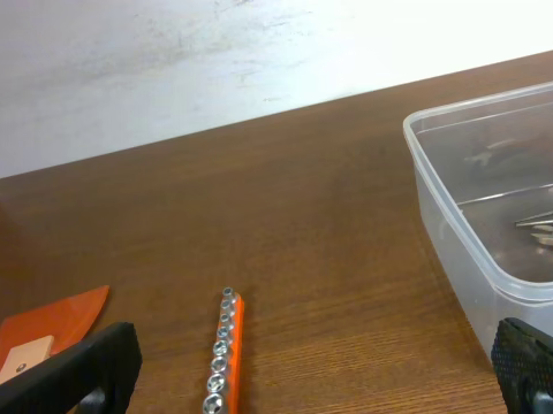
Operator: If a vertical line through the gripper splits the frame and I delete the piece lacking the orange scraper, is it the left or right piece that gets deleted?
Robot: right
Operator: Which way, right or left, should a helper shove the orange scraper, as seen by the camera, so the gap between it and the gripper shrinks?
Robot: right
